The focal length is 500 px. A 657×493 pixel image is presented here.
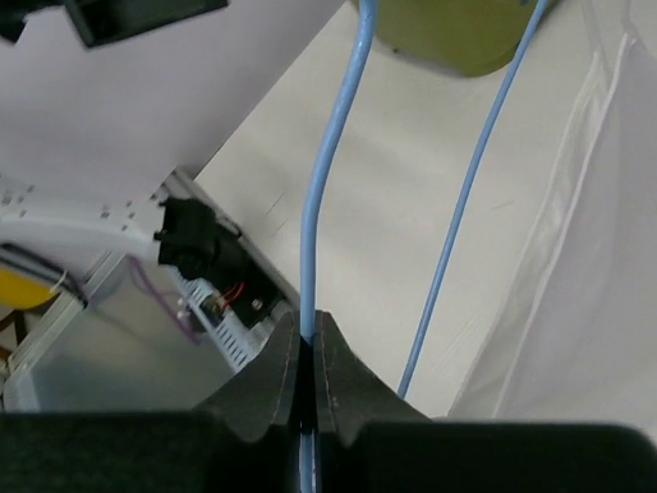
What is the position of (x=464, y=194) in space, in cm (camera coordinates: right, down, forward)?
(15.3, -5.8, 56.9)

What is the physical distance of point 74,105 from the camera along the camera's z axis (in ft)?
2.517

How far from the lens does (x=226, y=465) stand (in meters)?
0.038

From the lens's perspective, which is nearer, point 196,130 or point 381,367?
point 381,367

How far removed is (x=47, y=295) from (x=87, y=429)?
2.518 metres

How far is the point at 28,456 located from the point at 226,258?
0.638m

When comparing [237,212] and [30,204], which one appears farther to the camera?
[237,212]

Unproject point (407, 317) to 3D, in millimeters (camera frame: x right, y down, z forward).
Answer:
(86, 79, 552)

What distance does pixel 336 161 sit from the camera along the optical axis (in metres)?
0.717

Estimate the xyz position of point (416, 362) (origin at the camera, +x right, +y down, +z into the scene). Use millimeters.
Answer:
(91, 121, 522)

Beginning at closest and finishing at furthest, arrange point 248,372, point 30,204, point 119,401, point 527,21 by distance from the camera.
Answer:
point 248,372 < point 30,204 < point 527,21 < point 119,401

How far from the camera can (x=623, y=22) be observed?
0.548 m

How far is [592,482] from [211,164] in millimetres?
892

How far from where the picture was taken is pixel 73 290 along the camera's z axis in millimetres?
885

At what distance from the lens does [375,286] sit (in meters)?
0.591

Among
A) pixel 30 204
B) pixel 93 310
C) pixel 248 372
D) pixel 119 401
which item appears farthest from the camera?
pixel 93 310

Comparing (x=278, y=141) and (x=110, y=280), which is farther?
(x=110, y=280)

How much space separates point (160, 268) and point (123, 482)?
0.833 m

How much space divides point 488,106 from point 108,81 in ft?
1.883

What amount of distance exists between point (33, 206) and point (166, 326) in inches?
11.08

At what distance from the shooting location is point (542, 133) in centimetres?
56.9

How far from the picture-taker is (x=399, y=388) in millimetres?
517

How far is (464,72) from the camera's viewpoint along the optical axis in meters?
0.649
